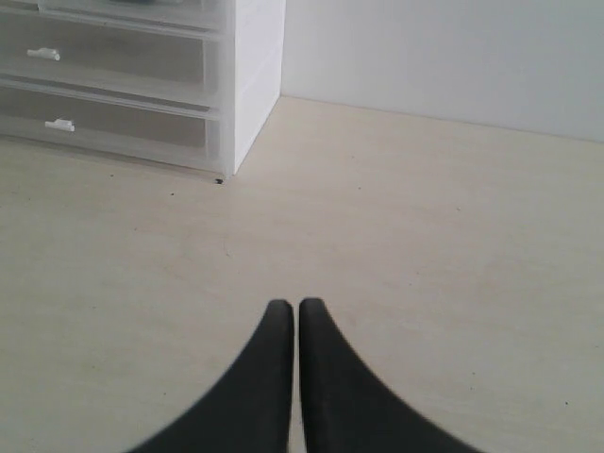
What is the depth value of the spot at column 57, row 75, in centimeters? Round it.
Roughly 46 centimeters.
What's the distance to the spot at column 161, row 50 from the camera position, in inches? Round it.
Roughly 17 inches.
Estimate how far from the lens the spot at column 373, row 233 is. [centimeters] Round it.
Roughly 44 centimeters.
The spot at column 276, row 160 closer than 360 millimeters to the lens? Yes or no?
No.
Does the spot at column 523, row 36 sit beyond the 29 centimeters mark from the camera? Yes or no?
Yes.
